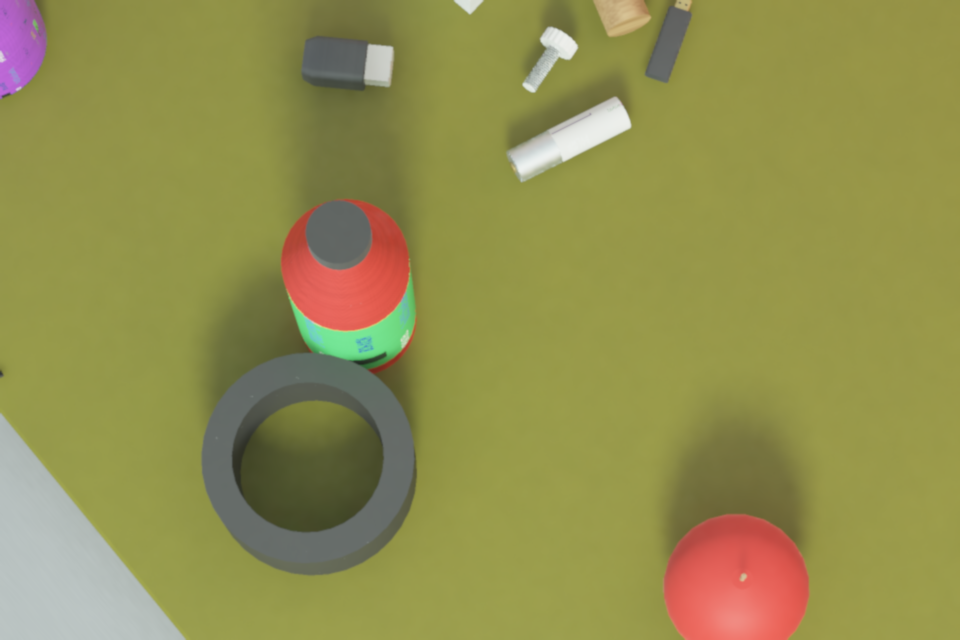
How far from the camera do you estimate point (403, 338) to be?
54.08 inches

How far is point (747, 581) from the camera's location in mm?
1311

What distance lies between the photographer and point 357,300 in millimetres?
1268

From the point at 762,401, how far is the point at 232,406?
275 millimetres

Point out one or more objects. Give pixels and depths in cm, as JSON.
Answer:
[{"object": "battery", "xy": [568, 139], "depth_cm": 141.1}, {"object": "bottle", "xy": [350, 283], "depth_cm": 125.8}]

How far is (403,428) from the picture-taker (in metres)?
1.348

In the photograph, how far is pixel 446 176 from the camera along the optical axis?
142.6 cm

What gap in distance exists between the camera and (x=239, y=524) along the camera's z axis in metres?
1.337

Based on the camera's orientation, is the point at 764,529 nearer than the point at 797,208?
Yes

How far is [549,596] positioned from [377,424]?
0.418 feet

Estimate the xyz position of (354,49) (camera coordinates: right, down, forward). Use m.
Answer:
(-0.066, -0.143, 1.421)

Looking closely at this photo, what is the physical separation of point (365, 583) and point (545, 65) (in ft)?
0.948

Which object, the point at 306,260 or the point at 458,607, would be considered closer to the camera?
the point at 306,260

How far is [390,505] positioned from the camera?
52.72 inches

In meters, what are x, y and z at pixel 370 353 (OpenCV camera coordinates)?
(-0.055, 0.017, 1.354)

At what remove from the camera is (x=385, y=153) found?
56.26 inches

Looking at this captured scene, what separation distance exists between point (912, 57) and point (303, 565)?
0.424 m

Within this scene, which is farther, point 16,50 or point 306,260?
point 16,50
